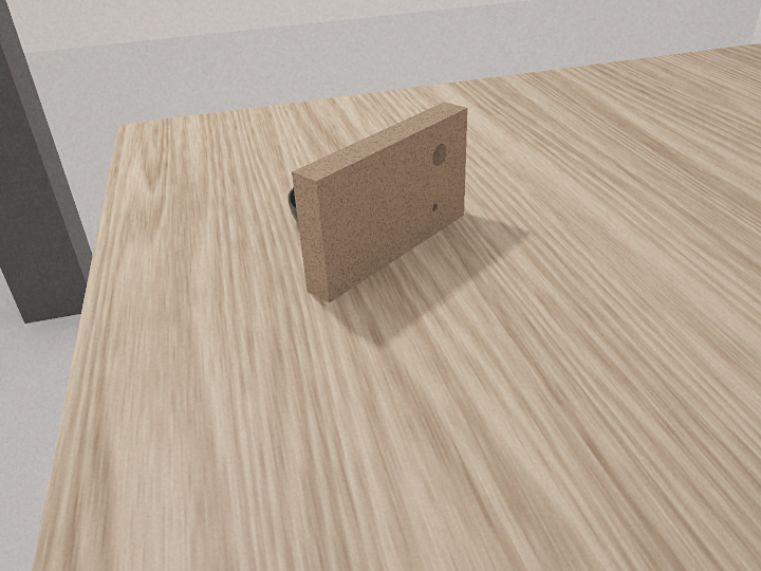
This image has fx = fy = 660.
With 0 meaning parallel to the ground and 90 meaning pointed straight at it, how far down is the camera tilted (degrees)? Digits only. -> 34
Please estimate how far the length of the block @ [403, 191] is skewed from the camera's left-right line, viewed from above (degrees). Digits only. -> 48
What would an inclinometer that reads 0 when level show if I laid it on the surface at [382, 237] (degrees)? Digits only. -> 90
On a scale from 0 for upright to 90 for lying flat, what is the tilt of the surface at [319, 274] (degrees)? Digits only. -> 0
